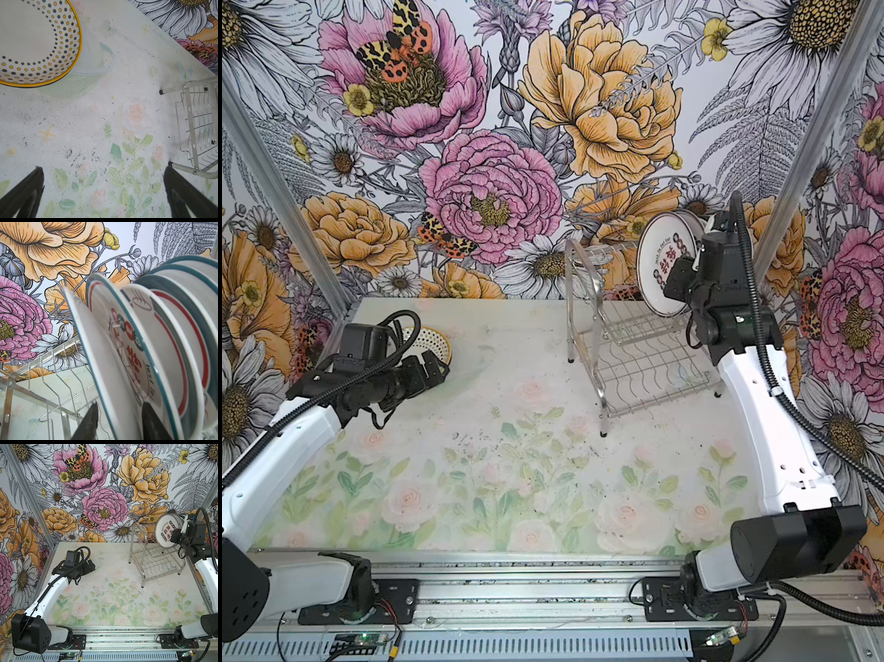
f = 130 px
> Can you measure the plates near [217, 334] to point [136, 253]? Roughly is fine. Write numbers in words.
thirty-two centimetres
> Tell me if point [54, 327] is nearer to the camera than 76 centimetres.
yes
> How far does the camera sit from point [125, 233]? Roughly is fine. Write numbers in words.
thirty-one centimetres
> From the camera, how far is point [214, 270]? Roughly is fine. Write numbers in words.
eleven centimetres
